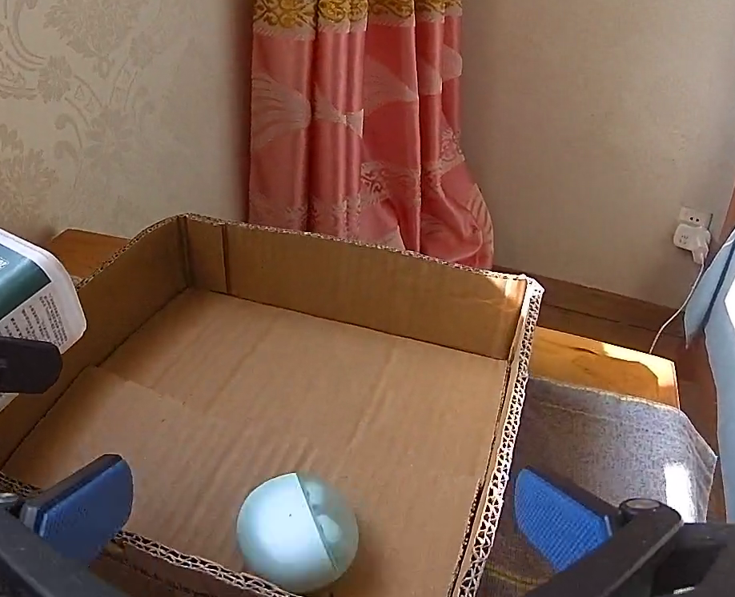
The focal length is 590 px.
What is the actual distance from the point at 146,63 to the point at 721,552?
70.5 centimetres

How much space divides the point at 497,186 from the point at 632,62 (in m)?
0.45

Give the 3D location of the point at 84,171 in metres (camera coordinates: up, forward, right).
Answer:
(0.137, 0.569, -0.295)

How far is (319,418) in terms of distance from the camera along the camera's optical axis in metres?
0.33

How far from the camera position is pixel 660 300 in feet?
4.62

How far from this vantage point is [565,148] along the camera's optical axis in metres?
1.30

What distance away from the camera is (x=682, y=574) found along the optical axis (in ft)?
0.26

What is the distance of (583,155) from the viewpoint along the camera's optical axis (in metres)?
1.30

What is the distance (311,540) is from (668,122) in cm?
130.6

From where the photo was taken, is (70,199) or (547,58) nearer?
(70,199)

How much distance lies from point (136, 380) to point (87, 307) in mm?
54

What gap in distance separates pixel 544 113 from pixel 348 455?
3.834 ft

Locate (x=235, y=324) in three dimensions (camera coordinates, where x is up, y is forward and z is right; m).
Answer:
(-0.017, 0.400, -0.089)

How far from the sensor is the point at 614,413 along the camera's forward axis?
363 millimetres

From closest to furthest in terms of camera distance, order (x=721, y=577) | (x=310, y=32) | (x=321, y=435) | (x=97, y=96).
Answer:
(x=721, y=577)
(x=321, y=435)
(x=97, y=96)
(x=310, y=32)

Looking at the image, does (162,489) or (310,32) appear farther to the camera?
(310,32)

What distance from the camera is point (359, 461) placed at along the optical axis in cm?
30.4

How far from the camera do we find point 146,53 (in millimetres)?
616

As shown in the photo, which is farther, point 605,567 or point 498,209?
point 498,209

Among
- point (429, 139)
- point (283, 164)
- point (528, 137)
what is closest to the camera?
point (283, 164)

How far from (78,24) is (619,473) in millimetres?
597

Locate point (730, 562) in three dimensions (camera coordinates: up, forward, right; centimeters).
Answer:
(-3.6, 6.6, 5.2)

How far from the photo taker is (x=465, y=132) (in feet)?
4.41
